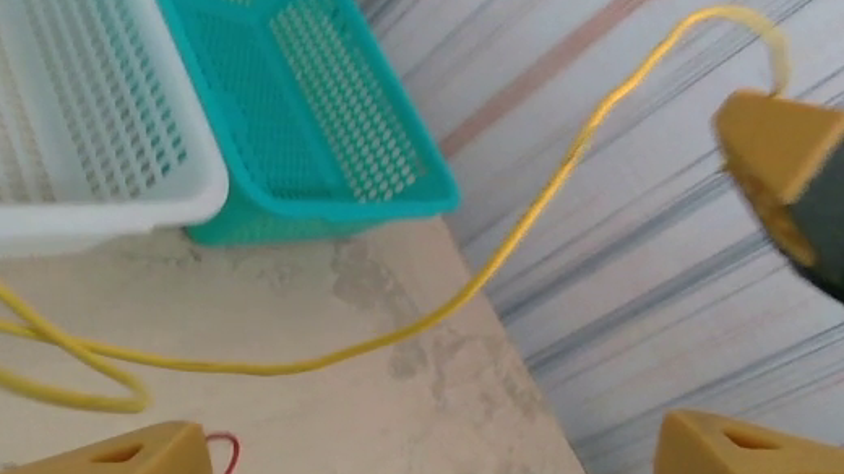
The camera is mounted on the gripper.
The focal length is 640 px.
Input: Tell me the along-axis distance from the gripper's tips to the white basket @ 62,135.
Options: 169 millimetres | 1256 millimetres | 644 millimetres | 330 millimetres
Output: 330 millimetres
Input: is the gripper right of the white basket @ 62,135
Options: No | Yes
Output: Yes
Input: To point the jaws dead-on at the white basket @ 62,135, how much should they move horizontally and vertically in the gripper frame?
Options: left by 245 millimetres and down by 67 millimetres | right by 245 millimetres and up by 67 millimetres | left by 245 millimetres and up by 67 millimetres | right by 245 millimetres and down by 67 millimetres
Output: left by 245 millimetres and down by 67 millimetres
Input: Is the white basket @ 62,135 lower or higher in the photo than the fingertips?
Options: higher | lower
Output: higher
